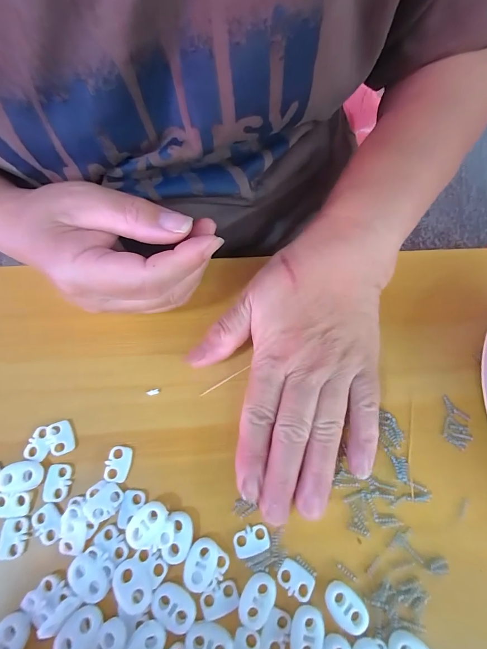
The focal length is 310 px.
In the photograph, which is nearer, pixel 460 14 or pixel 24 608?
pixel 24 608

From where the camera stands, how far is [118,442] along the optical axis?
17.9 centimetres

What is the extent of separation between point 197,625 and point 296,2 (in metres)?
0.292

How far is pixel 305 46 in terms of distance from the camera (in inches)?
6.15

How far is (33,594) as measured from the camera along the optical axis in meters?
0.148

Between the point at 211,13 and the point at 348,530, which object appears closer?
the point at 211,13

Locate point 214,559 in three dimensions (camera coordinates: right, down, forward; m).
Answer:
(-0.015, 0.118, 0.156)

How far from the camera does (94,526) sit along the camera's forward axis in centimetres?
15.9

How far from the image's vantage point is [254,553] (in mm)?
160

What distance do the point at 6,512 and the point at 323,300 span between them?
0.201 m

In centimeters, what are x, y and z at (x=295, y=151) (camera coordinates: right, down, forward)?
(3.8, -12.8, 22.9)

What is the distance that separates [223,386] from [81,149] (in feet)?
0.531

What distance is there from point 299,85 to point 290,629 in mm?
280

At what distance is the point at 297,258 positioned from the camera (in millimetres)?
179

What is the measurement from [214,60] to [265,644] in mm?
284

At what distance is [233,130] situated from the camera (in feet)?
0.593

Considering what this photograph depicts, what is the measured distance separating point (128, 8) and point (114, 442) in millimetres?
214

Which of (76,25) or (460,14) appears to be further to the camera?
(460,14)

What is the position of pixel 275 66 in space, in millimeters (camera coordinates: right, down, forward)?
(16, -132, 158)

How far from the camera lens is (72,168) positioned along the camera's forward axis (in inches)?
7.44

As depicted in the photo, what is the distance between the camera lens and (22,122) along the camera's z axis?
16.4 centimetres
